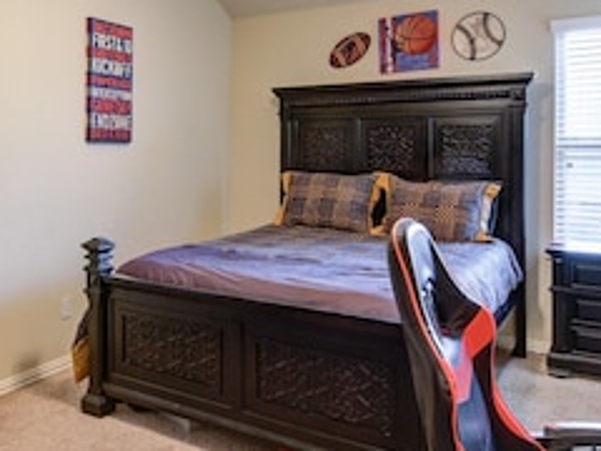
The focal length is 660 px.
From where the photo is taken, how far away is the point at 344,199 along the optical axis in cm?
462

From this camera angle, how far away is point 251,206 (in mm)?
5392

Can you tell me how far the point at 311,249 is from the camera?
146 inches

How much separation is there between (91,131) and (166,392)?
64.7 inches

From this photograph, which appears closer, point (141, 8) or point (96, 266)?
point (96, 266)

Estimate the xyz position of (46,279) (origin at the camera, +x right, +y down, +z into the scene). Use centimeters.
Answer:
(-143, 30, 355)

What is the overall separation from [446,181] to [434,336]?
3.40 metres

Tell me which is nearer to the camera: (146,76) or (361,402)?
(361,402)

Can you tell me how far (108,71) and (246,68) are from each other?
1.64 meters

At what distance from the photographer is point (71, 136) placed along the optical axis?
364 centimetres

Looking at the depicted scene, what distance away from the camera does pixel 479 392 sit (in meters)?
1.54

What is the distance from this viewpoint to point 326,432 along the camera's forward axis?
2705 mm

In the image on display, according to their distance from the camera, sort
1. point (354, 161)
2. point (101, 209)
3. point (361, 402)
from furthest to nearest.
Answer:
1. point (354, 161)
2. point (101, 209)
3. point (361, 402)

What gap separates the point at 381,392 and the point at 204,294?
0.79 metres

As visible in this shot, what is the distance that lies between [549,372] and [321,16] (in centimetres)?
276

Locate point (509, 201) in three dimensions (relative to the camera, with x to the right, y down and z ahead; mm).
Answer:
(1222, -179, 4475)

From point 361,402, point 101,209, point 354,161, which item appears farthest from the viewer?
point 354,161

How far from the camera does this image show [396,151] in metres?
4.76

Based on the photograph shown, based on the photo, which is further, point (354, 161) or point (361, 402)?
point (354, 161)

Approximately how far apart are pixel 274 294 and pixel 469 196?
2.00m

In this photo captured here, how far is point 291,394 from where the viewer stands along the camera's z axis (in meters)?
2.76

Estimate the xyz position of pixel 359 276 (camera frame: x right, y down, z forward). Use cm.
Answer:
(21, 20, 296)

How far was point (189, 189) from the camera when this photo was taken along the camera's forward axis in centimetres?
482
